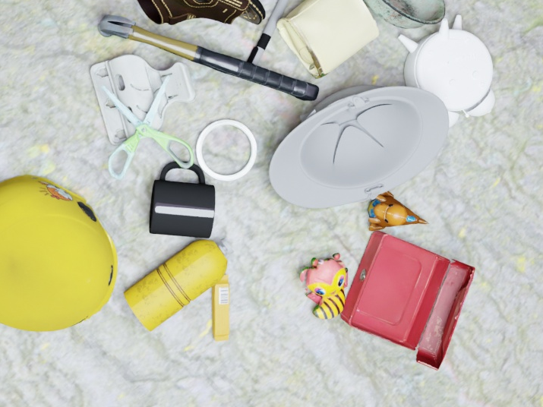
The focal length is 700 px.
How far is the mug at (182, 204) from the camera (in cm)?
101.9
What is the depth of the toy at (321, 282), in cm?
106.0
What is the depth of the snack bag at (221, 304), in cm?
104.9
